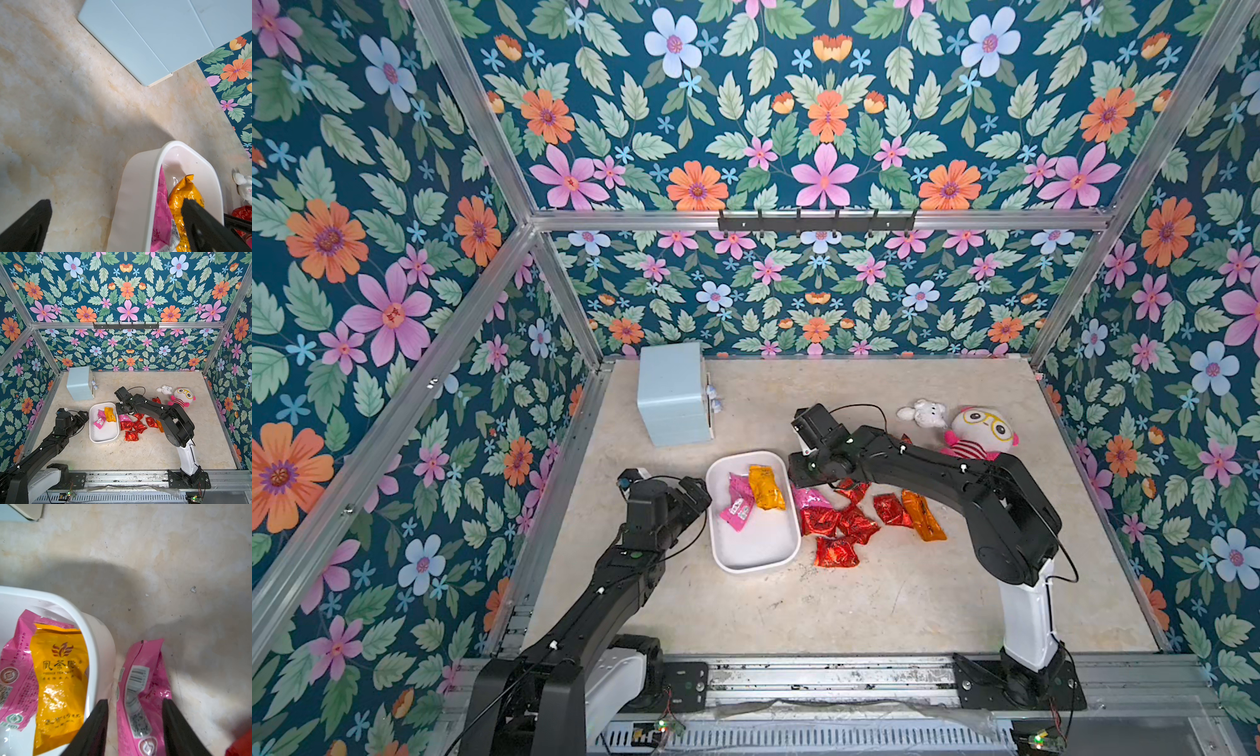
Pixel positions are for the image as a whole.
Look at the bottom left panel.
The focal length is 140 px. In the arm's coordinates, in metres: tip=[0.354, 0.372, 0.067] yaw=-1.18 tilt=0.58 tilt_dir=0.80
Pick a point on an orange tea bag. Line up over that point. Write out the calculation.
Orange tea bag: pixel (60, 679)
Spot straight below the gripper: (130, 704)
Gap right in the picture ~ -0.054 m
Gap up in the picture ~ 0.014 m
Picture right, in the arm's axes = (cos(yaw), sin(yaw)) = (cos(-1.18), sin(-1.18)) = (0.381, -0.925)
Picture up, in the arm's axes = (-sin(yaw), cos(yaw)) = (0.925, 0.381)
Move = gap right * picture right + gap up * picture up = -0.054 * (0.381, -0.925) + 0.014 * (0.925, 0.381) = (-0.008, 0.055) m
New position = tip + move = (0.354, 0.372) + (-0.008, 0.055) = (0.346, 0.427) m
Distance to move = sqrt((-0.008)**2 + 0.055**2) = 0.056 m
Lined up to begin with (within 0.02 m)? 0.056 >= 0.02, so no
